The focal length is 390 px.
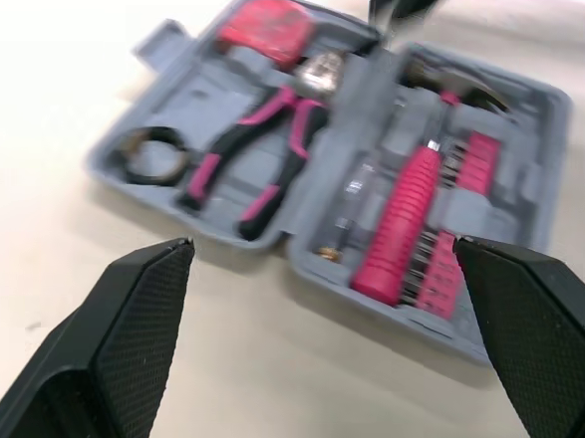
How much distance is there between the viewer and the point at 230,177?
0.754ft

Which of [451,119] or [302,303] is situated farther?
[451,119]

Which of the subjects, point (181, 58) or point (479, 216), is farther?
point (181, 58)

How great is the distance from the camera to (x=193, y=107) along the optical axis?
25.7 cm

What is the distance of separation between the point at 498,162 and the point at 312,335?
15.1 centimetres

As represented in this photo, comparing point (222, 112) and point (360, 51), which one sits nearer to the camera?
point (222, 112)

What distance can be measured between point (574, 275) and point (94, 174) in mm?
215

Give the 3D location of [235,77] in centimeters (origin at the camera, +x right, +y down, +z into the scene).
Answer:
(-4.0, -9.9, 26.8)

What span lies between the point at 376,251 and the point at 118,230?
0.488 feet

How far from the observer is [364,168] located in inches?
8.92

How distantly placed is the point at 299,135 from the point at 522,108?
0.532 feet

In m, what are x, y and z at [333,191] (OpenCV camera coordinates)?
(0.022, -0.015, 0.212)

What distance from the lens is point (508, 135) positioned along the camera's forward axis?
0.829 ft

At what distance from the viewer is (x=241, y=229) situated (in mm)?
202

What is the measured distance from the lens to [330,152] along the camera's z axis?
0.23 m

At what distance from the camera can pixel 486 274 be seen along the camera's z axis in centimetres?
8.6

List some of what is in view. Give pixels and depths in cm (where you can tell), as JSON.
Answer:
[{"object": "grey tool case", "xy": [201, 93], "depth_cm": 26.3}, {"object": "pink-and-black pliers", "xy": [299, 133], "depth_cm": 23.3}, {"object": "pink-handled hammer", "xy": [407, 211], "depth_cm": 20.9}, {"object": "black ring", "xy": [151, 156]}]

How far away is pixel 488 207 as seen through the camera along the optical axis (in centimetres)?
21.0
